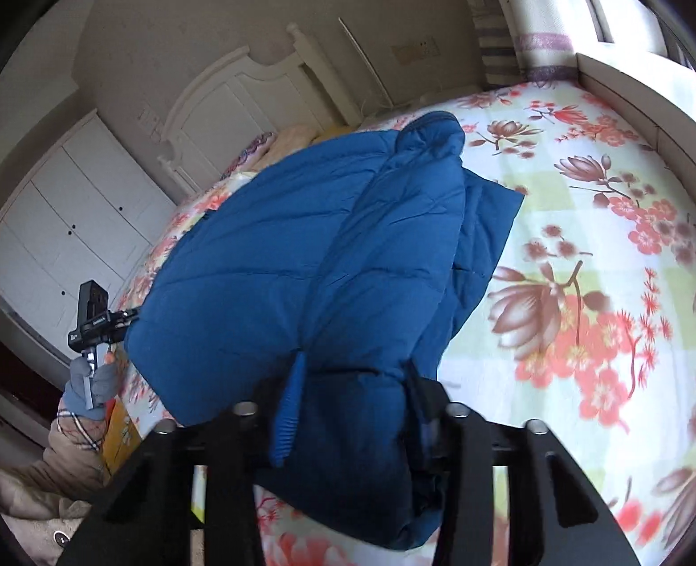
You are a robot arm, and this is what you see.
(1) Estimate the true distance between the spot at pixel (347, 522) and the spot at pixel (262, 125).
(a) 220 cm
(b) 153 cm
(c) 106 cm
Solution: b
(2) What is the depth value of the spot at pixel (333, 384)?
(a) 16 cm
(b) 11 cm
(c) 24 cm
Solution: b
(3) How far does the spot at pixel (252, 90) sit from the spot at pixel (372, 94)?
(a) 59 cm
(b) 123 cm
Solution: a
(4) Of the spot at pixel (163, 126) and the spot at pixel (252, 90), is the latter farther from the camera?
(a) Yes
(b) No
Solution: b
